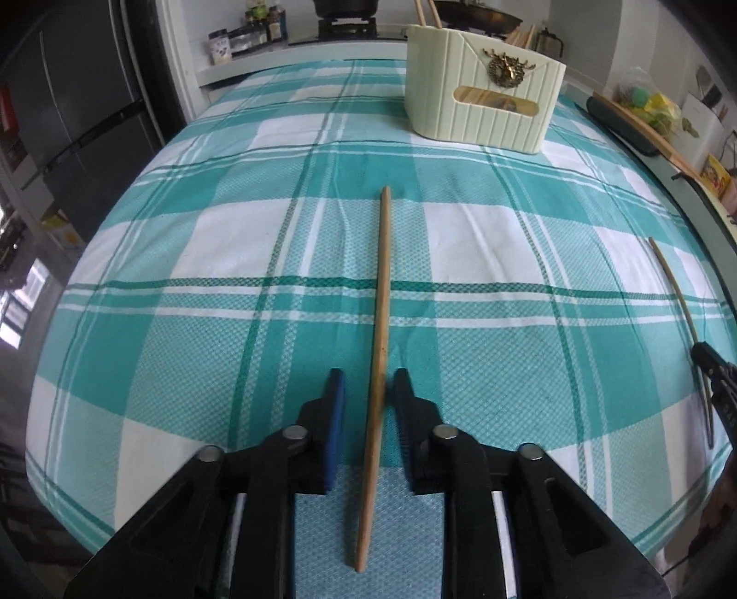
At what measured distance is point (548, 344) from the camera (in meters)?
0.135

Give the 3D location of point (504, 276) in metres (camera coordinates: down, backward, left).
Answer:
(-0.018, -0.160, -0.085)

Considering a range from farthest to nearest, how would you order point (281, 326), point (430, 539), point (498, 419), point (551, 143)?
point (551, 143)
point (281, 326)
point (498, 419)
point (430, 539)

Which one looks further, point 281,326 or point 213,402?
point 281,326

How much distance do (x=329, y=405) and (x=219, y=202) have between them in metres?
0.197

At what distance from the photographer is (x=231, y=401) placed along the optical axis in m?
0.122

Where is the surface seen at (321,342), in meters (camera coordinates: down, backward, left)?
(0.019, -0.139, 0.022)

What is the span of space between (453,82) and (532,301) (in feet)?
0.691

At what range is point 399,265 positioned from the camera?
16.5 centimetres

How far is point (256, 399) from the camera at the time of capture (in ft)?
0.405

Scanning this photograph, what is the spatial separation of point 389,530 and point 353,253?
0.489 ft

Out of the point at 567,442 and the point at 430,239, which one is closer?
the point at 567,442

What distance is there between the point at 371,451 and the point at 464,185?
8.05 inches

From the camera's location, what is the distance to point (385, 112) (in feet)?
0.970

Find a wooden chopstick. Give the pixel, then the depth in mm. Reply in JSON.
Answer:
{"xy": [381, 304], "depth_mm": 149}

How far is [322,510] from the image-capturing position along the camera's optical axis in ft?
0.317

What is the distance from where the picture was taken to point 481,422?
116mm

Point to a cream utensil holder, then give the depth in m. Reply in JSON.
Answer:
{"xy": [484, 102], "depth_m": 0.210}

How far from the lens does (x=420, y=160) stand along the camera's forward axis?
229 millimetres
